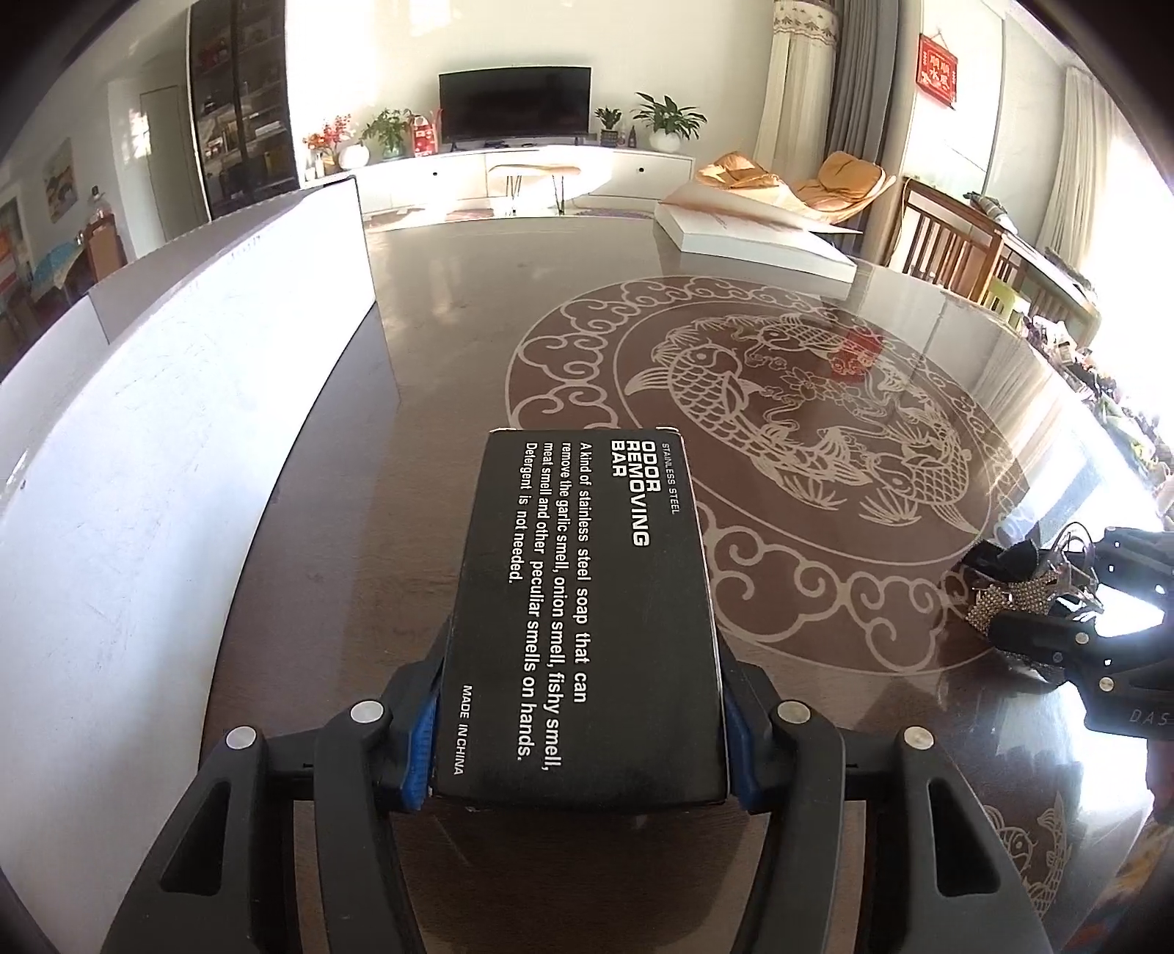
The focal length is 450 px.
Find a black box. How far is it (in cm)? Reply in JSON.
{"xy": [580, 687], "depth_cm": 8.1}
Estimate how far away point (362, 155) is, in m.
1.867
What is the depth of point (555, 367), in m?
0.220
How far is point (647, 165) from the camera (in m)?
2.040
